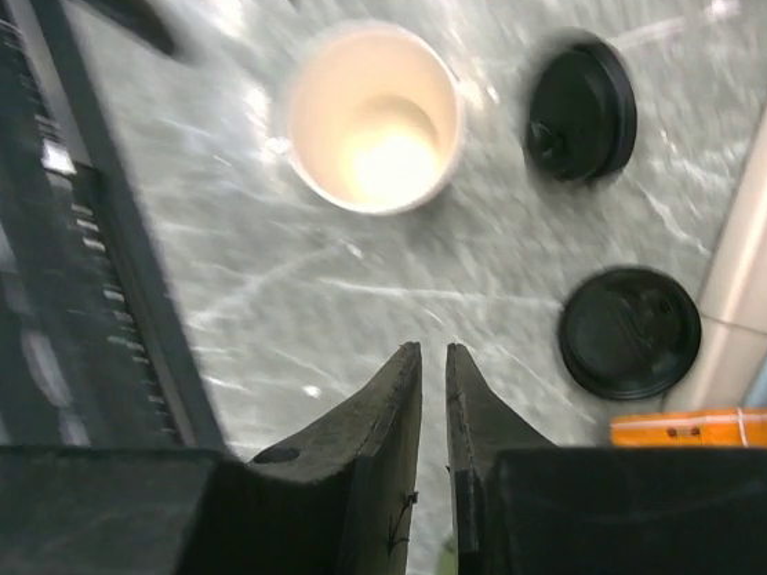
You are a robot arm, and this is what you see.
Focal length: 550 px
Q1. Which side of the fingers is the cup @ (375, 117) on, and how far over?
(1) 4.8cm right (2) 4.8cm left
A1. 2

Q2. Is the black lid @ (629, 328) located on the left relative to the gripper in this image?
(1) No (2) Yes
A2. 1

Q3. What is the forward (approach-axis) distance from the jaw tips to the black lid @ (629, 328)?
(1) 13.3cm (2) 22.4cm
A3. 1

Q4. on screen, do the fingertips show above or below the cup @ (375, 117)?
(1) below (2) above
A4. 1

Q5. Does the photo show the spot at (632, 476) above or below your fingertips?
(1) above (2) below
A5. 2

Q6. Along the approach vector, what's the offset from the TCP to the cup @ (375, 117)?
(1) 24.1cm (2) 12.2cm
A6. 1

